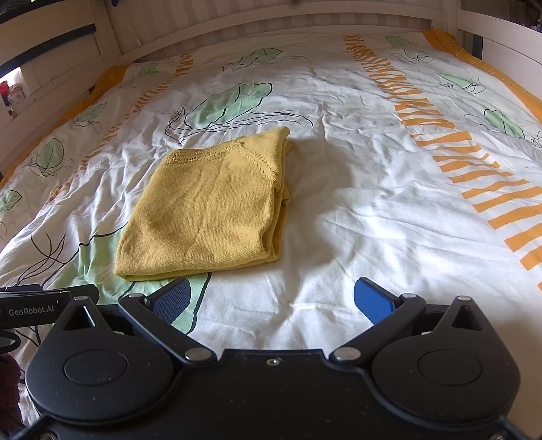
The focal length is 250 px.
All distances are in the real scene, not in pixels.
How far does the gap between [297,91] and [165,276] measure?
48.6 centimetres

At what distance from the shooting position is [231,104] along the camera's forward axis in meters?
0.564

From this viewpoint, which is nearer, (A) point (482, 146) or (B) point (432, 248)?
(B) point (432, 248)

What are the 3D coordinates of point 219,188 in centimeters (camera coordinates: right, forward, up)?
(-6.3, 28.5, 3.8)

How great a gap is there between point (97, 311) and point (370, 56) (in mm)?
947

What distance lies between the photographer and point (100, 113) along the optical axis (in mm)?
717

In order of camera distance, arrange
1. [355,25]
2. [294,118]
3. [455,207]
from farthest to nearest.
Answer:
1. [355,25]
2. [294,118]
3. [455,207]

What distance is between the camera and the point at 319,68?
0.659 metres

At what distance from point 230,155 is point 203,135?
0.193 metres

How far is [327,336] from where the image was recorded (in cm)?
17.1

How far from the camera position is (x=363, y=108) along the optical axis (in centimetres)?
43.1

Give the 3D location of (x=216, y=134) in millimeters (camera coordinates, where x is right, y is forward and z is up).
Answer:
(-114, 473, 171)

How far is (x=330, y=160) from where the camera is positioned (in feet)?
1.085

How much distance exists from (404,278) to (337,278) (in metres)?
0.059

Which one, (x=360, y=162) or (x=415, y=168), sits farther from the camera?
(x=360, y=162)

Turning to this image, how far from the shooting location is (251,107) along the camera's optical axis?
20.68 inches

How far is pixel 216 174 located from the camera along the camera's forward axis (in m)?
0.314

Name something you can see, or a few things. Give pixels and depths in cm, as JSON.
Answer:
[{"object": "pale wooden bed rail", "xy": [271, 17], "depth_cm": 94.1}]
